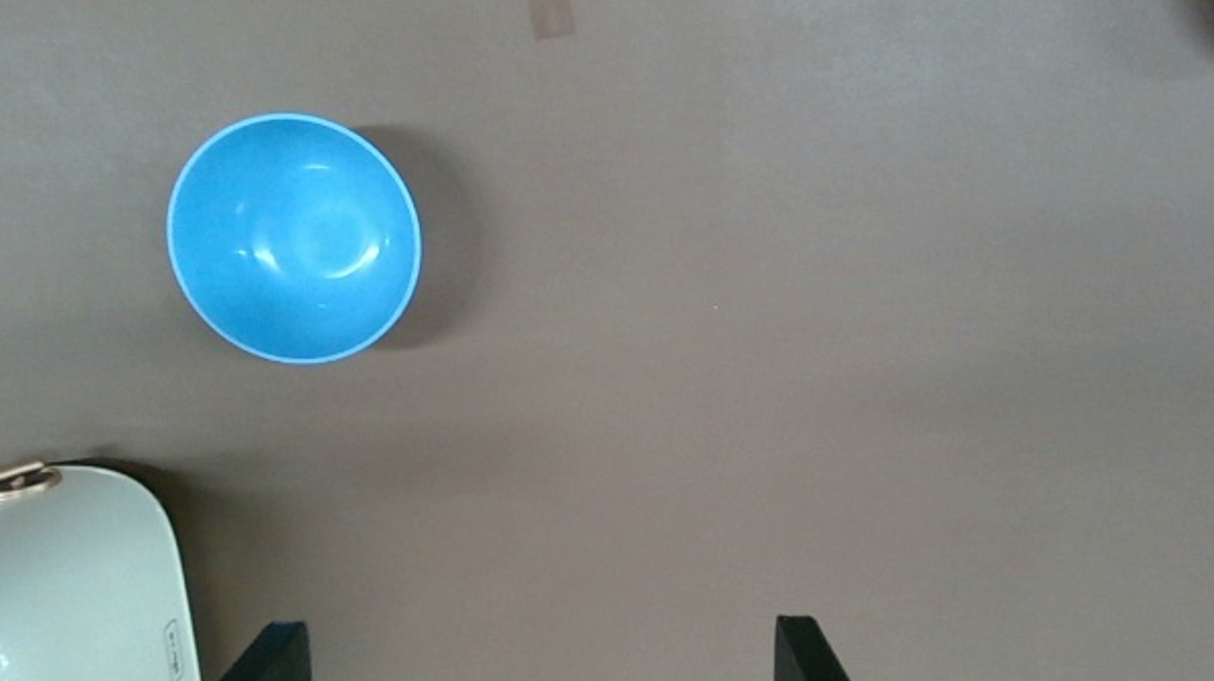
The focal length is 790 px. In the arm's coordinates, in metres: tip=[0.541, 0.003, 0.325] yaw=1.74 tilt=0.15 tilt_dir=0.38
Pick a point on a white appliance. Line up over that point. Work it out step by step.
White appliance: pixel (53, 621)
Going straight down, the gripper lands at: (562, 314)
Gap right in the image ~ -0.264 m
Gap up in the image ~ -0.132 m
Image right, in the arm's axes = (cos(yaw), sin(yaw)) = (cos(1.74), sin(1.74)) = (-0.168, 0.986)
Image up, in the arm's axes = (-sin(yaw), cos(yaw)) = (-0.986, -0.168)
Move = gap right * image right + gap up * image up = -0.264 * (-0.168, 0.986) + (-0.132) * (-0.986, -0.168) = (0.175, -0.238) m
New position = tip + move = (0.541, 0.003) + (0.175, -0.238) = (0.716, -0.235) m
Distance to move = sqrt(0.175**2 + (-0.238)**2) = 0.295 m
Lined up before the move (within 0.02 m)? 0.295 >= 0.02, so no
